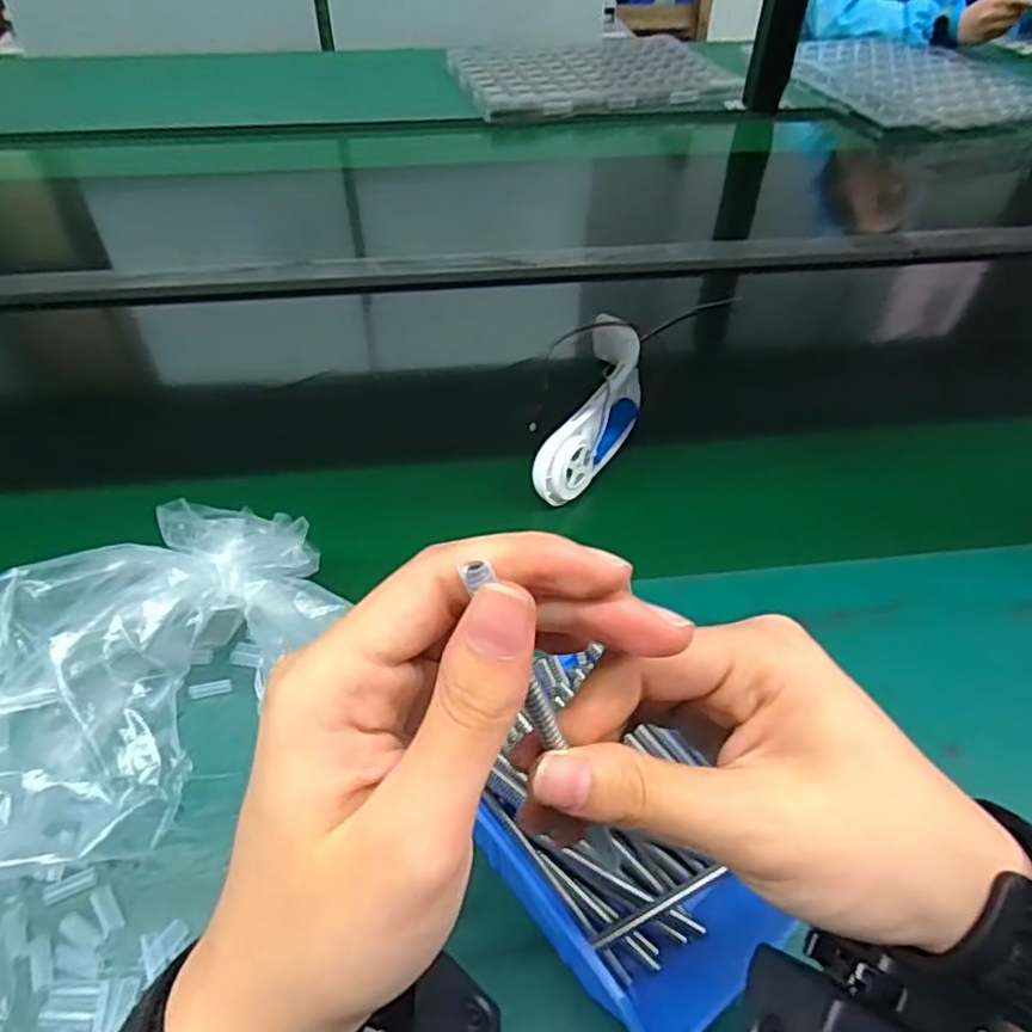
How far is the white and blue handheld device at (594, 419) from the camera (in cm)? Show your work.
Endpoints: (633, 327), (555, 506)
Actual size ≈ 14.6 cm
Size in pixels = √((633 - 555)² + (506 - 327)²) = 195 px
Focal length ≈ 710 px
Depth = focal length × actual size / size in pixels = 710 × 14.6 / 195 = 53.2 cm
